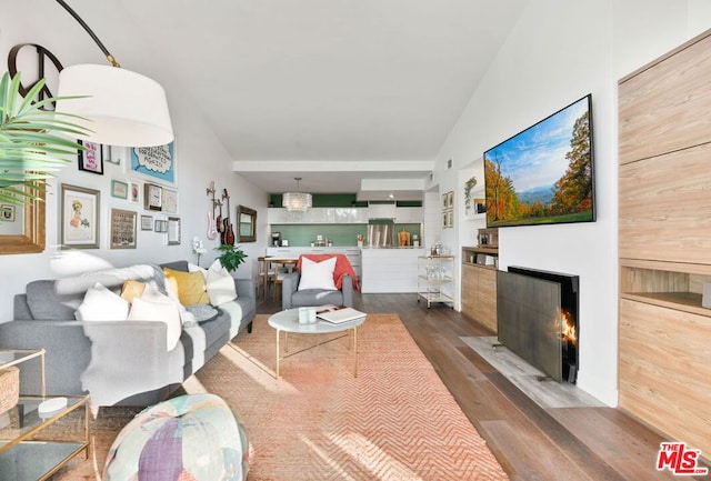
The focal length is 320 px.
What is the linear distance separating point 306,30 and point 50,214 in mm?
2714

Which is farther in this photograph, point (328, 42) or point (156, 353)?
point (328, 42)

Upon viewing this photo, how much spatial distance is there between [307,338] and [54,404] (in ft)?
7.18

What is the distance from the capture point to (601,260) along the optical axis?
2.08m

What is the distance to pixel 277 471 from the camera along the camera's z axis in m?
1.48

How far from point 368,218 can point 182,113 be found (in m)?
5.18

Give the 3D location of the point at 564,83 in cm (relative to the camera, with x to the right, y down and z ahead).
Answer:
(160, -119, 240)

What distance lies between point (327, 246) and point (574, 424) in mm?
7096

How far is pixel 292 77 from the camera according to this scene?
3.87 m

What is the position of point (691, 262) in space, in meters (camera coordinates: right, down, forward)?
(1.69, 0.11, 1.59)

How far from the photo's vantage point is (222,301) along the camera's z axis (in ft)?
10.3

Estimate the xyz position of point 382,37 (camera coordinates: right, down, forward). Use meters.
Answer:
(0.28, -2.10, 3.26)

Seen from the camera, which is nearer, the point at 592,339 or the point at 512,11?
the point at 592,339

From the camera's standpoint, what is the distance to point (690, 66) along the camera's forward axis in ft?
5.22

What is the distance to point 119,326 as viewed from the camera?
5.80 ft

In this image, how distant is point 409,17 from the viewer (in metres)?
3.02

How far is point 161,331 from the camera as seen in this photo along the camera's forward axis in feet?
5.79

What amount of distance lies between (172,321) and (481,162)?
3831 mm

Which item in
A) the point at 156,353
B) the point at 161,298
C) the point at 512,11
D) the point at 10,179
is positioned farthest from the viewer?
the point at 512,11

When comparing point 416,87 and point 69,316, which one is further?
point 416,87

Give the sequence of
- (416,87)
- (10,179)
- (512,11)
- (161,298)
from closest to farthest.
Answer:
1. (10,179)
2. (161,298)
3. (512,11)
4. (416,87)

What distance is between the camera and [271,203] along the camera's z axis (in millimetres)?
8781

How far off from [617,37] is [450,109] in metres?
2.57
